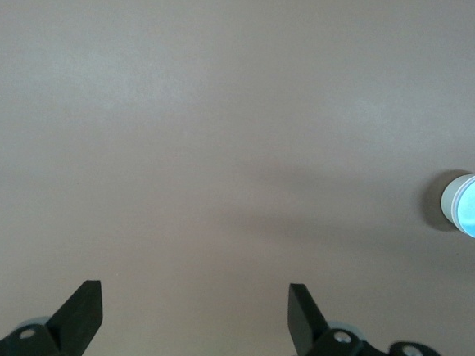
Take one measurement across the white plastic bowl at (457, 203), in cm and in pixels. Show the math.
Real size ≈ 8.9 cm
Edges: (458, 178), (458, 227)
Apparent size = 227 − 178 = 49 px
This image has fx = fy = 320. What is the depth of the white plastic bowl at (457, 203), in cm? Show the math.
Distance from the camera = focal length × real size ÷ apparent size = 320 × 8.9 ÷ 49 = 58.1 cm
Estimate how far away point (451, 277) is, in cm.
62.8
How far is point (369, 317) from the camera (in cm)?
64.7
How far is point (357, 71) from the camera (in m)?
0.564
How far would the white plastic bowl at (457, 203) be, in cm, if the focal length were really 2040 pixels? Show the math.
Distance from the camera = focal length × real size ÷ apparent size = 2040 × 8.9 ÷ 49 = 370.5 cm
